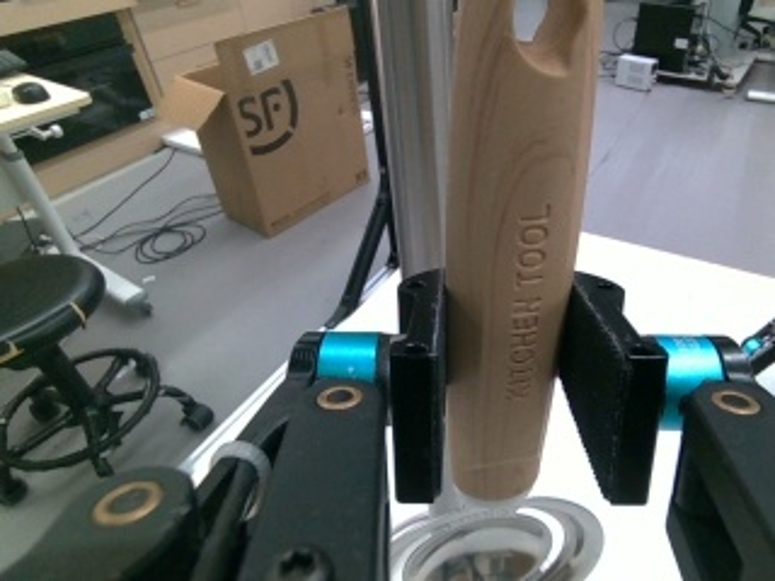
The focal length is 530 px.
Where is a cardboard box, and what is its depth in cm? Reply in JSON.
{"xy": [286, 114], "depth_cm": 172.7}
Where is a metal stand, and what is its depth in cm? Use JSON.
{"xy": [412, 134], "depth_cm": 14.6}
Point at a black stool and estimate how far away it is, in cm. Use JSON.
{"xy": [18, 301], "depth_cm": 94.8}
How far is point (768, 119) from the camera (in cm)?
257.3
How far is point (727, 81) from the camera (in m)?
2.82
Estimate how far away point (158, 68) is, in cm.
231.1
